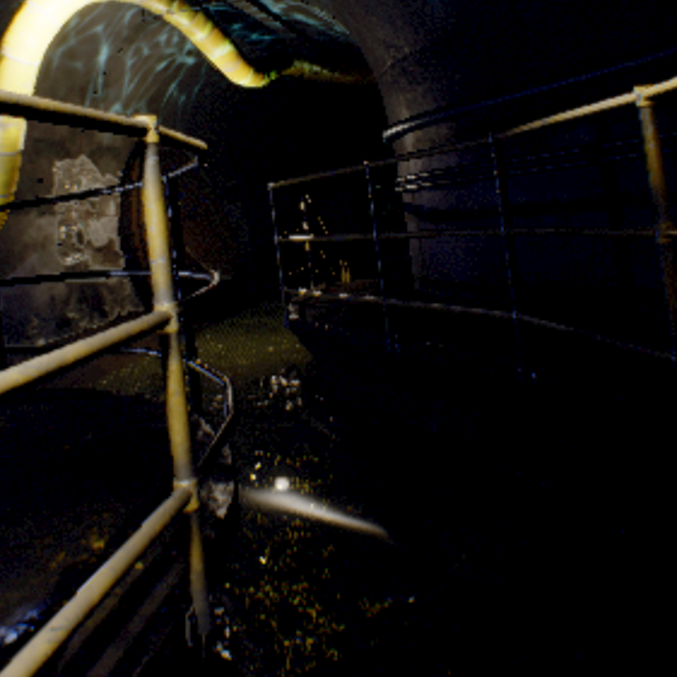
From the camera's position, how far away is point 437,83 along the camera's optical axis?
641 cm

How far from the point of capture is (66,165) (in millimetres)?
9760

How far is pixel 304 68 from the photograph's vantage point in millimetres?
13153

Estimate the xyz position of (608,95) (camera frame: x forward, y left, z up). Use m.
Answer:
(5.03, -1.78, 1.64)

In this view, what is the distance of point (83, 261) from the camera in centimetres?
1026

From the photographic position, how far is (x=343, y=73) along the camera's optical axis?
47.8ft

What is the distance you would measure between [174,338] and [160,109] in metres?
10.7

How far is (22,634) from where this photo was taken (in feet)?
6.69

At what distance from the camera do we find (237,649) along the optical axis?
11.8 feet

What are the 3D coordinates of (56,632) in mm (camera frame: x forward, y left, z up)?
(1455, 502, -495)

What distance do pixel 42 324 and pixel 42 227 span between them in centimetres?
119

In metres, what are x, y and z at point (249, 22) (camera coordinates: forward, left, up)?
(10.38, 1.30, 4.56)

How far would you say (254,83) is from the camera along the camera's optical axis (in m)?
10.8

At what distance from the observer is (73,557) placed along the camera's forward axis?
96.6 inches
